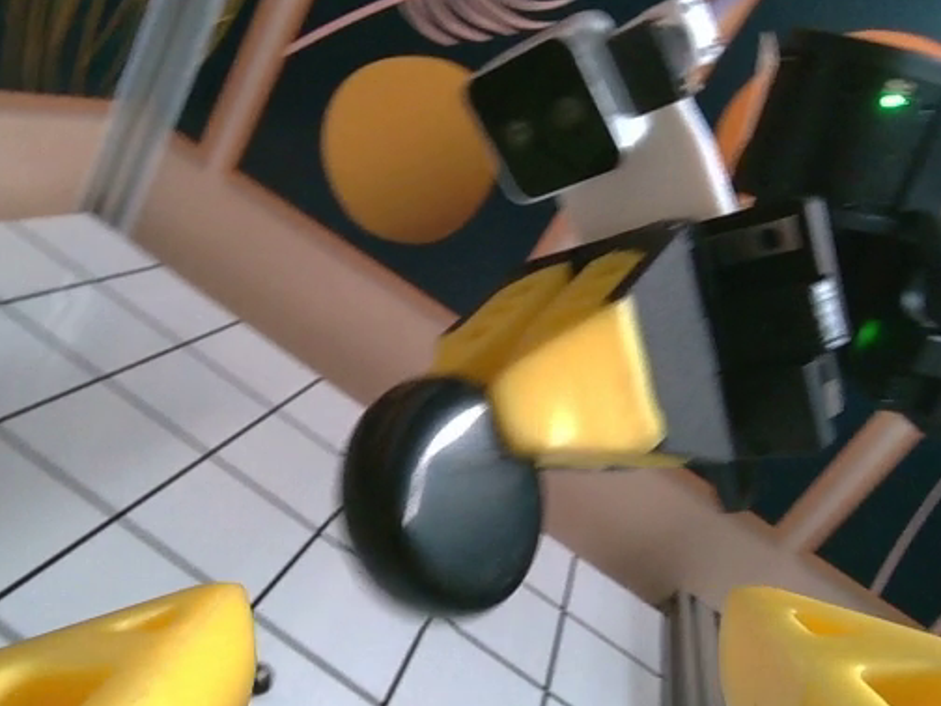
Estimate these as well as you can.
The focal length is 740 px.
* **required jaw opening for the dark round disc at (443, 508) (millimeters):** 37
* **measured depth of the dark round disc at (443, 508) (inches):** 5.6
